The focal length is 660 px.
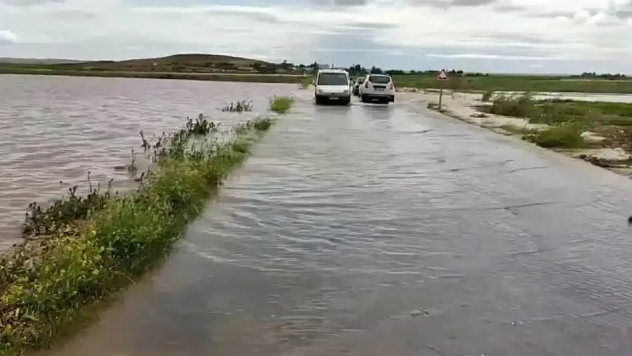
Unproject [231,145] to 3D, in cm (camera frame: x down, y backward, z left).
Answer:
(-81, -1653, 211)

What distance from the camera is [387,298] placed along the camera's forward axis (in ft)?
20.1

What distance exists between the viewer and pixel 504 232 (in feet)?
28.6

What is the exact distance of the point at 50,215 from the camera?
901cm

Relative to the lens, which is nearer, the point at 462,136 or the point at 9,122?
the point at 462,136

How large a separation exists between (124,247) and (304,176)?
6331 mm

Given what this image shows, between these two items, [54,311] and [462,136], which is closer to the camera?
[54,311]

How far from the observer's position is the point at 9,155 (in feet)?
54.5

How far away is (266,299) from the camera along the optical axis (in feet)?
19.8

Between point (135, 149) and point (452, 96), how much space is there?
3948 centimetres

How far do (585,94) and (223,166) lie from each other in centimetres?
6452

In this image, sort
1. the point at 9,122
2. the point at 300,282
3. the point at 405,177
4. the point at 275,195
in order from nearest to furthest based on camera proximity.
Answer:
1. the point at 300,282
2. the point at 275,195
3. the point at 405,177
4. the point at 9,122

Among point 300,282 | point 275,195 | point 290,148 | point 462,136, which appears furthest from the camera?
point 462,136

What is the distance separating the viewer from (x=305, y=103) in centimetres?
3853

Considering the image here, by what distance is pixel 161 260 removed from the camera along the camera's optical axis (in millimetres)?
7121

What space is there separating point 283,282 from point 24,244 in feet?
11.1

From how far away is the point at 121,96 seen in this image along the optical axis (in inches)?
2023

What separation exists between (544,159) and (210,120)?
16.5m

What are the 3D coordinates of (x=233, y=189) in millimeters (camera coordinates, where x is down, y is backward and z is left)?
(195, -11320, 1415)

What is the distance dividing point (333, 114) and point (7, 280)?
23.8 meters

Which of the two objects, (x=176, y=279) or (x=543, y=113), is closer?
(x=176, y=279)

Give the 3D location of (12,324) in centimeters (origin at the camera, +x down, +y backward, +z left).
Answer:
(113, -509, 233)

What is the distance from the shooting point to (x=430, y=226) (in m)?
8.96
